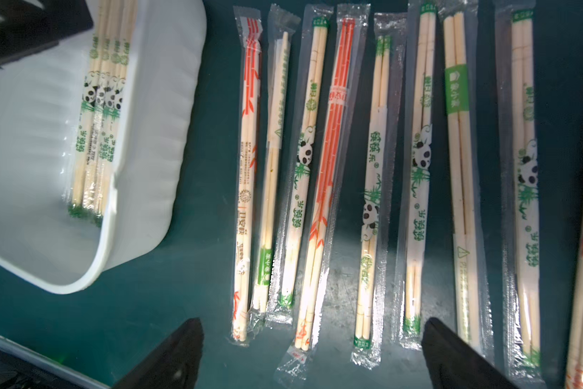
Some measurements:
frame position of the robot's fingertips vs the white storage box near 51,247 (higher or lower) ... lower
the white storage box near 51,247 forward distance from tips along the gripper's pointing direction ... 9.7 cm
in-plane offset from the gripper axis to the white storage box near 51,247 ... left by 21.3 cm and down by 3.1 cm
